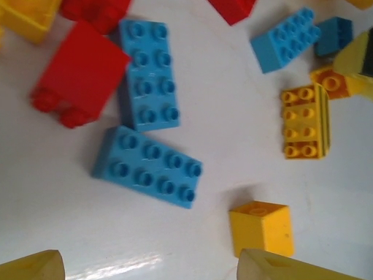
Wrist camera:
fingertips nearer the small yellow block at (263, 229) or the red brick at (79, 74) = red brick
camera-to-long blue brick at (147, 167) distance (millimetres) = 164
